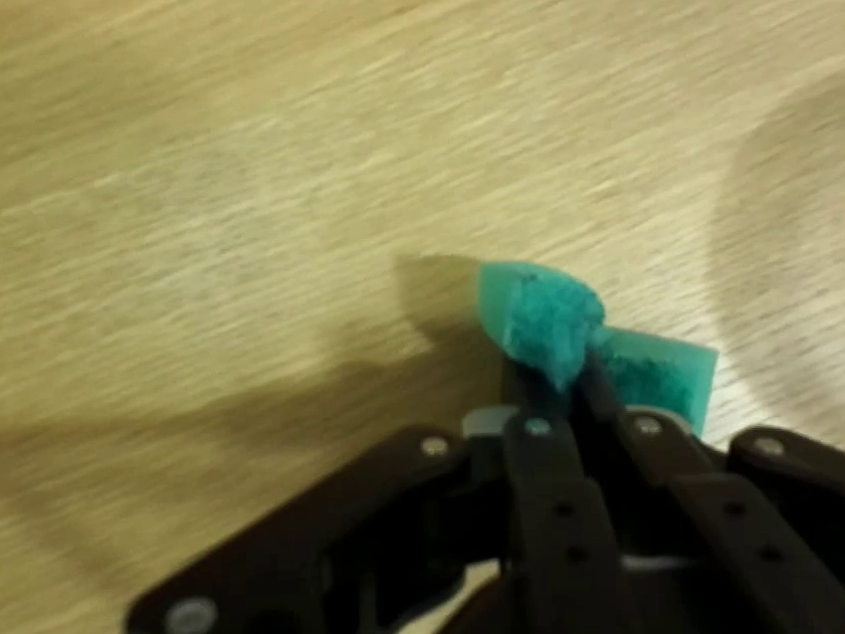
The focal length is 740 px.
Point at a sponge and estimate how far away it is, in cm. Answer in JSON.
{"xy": [539, 305], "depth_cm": 15.3}
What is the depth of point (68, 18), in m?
0.170
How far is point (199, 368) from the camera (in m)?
0.174
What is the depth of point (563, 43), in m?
0.179
